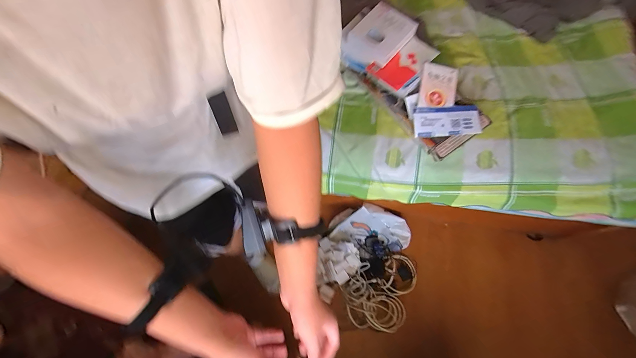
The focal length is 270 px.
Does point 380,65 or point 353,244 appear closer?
point 380,65

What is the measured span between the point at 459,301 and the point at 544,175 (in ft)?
1.880

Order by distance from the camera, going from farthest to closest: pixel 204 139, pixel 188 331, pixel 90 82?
1. pixel 204 139
2. pixel 188 331
3. pixel 90 82

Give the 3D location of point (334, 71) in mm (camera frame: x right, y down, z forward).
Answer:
(19, -127, 320)

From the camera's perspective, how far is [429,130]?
2.854 ft

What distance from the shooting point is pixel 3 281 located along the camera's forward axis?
74.7 cm

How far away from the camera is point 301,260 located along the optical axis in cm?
37.3

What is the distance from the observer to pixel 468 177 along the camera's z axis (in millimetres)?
875

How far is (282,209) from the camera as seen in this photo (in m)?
0.352

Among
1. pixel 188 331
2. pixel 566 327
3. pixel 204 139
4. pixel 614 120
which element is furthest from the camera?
pixel 566 327

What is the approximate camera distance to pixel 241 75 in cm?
27.6

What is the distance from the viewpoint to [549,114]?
916mm

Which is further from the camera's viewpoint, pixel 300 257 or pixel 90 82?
pixel 300 257

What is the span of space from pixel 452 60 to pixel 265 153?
37.77 inches

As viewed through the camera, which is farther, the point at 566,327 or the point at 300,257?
the point at 566,327

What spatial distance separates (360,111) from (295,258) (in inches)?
28.12

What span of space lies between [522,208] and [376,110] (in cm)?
59.4

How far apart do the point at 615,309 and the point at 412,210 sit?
2.514 feet

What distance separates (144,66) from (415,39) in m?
0.911

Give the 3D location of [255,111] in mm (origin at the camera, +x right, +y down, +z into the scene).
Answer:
(-70, -76, 306)

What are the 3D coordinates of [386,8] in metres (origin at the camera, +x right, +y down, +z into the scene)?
(0.223, -0.557, 0.890)

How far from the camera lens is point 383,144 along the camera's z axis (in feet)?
3.041

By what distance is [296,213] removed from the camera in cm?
35.2
